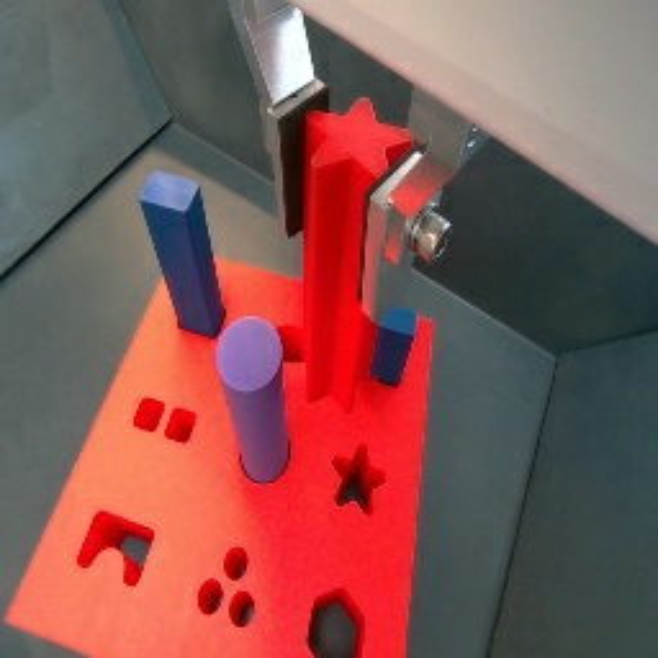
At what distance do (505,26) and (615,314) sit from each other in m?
0.351

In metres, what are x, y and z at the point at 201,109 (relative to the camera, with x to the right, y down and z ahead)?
(-0.143, -0.197, 0.477)

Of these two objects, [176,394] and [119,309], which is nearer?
[176,394]

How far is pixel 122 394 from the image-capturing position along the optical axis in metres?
0.293

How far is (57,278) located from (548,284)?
46.7cm

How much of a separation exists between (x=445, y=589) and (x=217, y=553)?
0.166 metres

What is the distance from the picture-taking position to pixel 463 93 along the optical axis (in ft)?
0.235

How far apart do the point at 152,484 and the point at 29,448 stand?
5.39 inches

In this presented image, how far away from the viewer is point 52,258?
407 mm

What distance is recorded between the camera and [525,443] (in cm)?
34.4

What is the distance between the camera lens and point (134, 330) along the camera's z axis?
0.375m

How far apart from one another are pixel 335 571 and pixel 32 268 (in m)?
0.372

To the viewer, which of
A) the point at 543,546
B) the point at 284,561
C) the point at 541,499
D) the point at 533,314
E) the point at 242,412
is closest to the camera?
the point at 242,412

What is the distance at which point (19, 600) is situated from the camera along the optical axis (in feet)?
0.772

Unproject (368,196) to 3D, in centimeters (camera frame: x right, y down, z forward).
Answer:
(1.3, -2.8, 11.2)

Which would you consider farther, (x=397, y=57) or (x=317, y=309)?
(x=317, y=309)

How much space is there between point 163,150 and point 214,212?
10.7cm

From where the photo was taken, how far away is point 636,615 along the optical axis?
0.231 m

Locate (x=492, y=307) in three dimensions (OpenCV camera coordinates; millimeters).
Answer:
(168, -16, 395)

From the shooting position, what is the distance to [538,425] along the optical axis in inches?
13.86

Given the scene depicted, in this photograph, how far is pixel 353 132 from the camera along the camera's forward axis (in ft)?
0.436

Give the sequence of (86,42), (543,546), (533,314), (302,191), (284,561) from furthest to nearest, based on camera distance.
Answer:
(86,42) → (533,314) → (543,546) → (284,561) → (302,191)

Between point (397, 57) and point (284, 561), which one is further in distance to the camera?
point (284, 561)
